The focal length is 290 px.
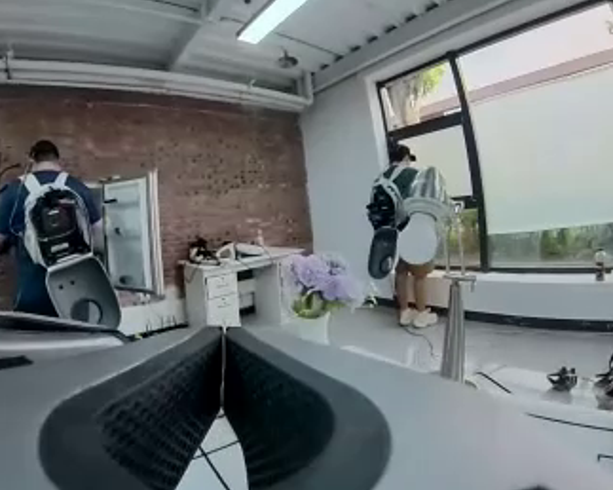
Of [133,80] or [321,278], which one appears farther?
[133,80]

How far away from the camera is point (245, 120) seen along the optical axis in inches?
124.77

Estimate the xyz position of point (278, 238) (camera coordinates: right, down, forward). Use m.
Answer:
(-0.345, -0.078, 3.553)

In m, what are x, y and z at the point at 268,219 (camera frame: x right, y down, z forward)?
(-0.450, -0.304, 3.438)

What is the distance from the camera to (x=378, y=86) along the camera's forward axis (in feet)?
10.376

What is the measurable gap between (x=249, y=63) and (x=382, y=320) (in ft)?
10.190

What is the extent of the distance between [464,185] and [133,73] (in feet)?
10.904

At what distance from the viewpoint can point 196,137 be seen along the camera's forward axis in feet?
9.018

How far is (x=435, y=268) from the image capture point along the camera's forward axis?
3.129 m

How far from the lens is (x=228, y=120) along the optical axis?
3.003 meters

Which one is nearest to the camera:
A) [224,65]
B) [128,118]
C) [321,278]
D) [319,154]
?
[321,278]

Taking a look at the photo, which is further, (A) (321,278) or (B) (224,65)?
(B) (224,65)

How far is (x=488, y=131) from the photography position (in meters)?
2.528

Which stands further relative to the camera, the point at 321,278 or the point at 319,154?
the point at 319,154

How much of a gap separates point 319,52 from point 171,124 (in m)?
1.851

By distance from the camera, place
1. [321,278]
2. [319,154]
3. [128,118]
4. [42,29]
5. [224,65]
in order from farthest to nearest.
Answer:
[319,154] > [224,65] > [128,118] > [42,29] > [321,278]

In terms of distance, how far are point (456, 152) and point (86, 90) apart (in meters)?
3.740

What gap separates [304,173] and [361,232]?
1.120 metres

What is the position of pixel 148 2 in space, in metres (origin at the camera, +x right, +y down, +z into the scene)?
(-1.116, -1.842, 1.469)

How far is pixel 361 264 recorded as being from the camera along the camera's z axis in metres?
3.515

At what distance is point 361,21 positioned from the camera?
2.309 metres

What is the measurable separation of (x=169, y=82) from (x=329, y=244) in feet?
8.857

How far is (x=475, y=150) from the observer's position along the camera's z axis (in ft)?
8.676
